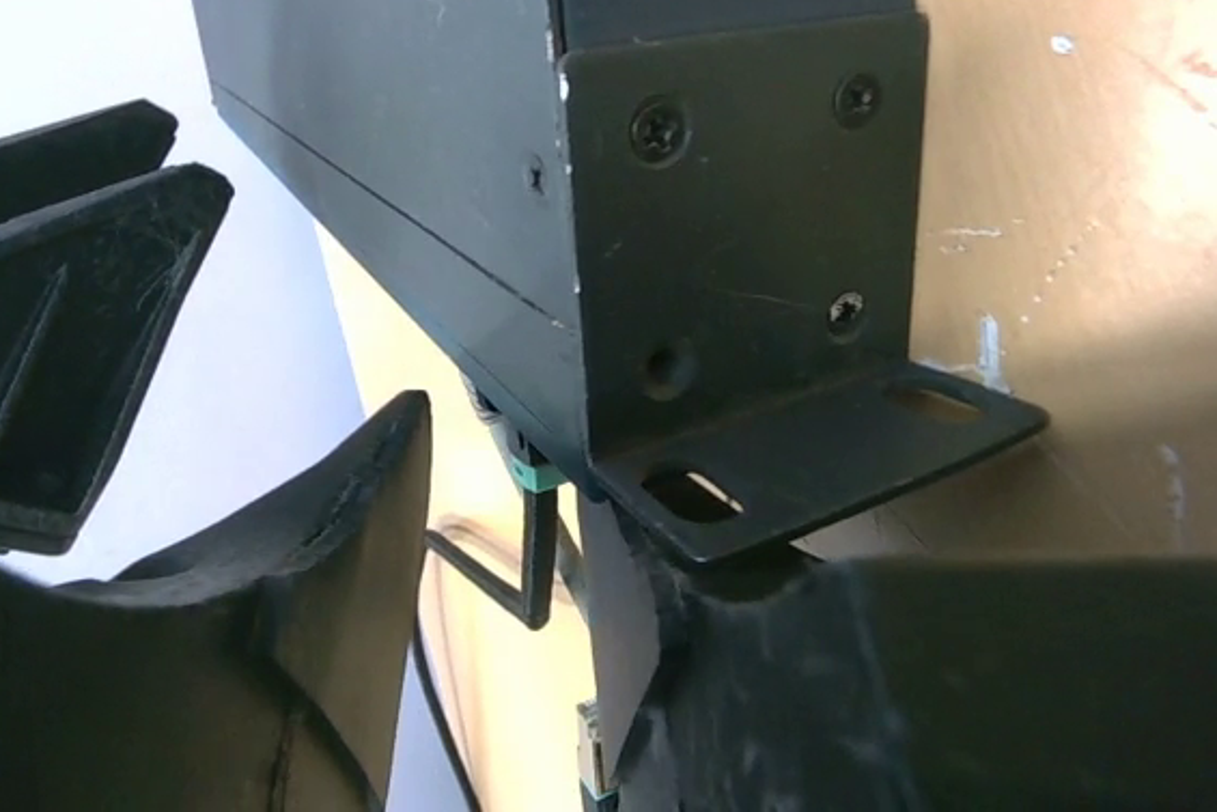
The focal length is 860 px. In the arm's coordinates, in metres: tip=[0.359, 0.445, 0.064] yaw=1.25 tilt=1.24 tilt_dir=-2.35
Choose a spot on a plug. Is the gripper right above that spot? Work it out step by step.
Plug: pixel (522, 477)
Going straight down, the gripper lands at: (502, 411)
Offset right in the picture ≈ 0.006 m
Offset up in the picture ≈ -0.011 m
Picture right, in the arm's axes = (cos(yaw), sin(yaw)) = (cos(1.25), sin(1.25)) = (0.315, 0.949)
Picture up, in the arm's axes = (-sin(yaw), cos(yaw)) = (-0.949, 0.315)
Move = offset right × picture right + offset up × picture up = 0.006 × (0.315, 0.949) + (-0.011) × (-0.949, 0.315) = (0.012, 0.002) m
Goal = tip + move = (0.359, 0.445) + (0.012, 0.002) = (0.371, 0.447) m
Length of the move = √(0.012² + 0.002²) = 0.012 m
Lined up (within 0.02 m)? 0.012 < 0.02, so yes
